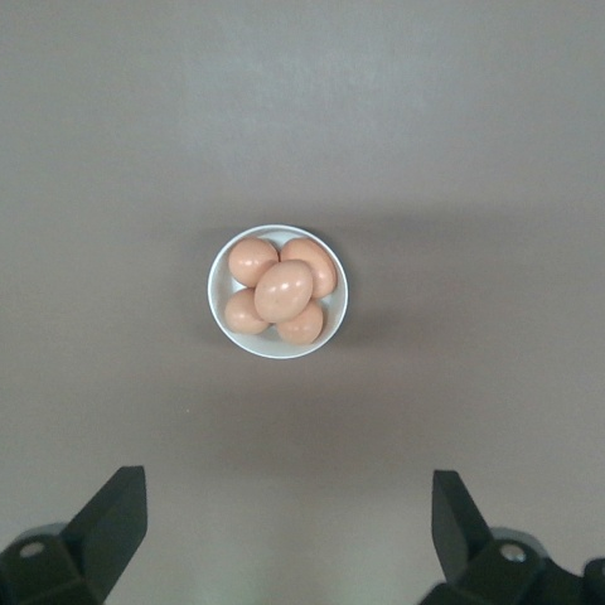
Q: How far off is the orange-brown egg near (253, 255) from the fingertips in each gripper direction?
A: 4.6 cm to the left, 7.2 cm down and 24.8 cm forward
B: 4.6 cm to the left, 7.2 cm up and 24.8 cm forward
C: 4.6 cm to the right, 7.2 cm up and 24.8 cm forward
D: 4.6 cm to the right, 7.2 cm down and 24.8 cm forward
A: B
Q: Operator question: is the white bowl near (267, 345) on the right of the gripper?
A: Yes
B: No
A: B
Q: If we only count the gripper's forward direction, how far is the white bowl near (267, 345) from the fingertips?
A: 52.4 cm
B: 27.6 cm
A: B
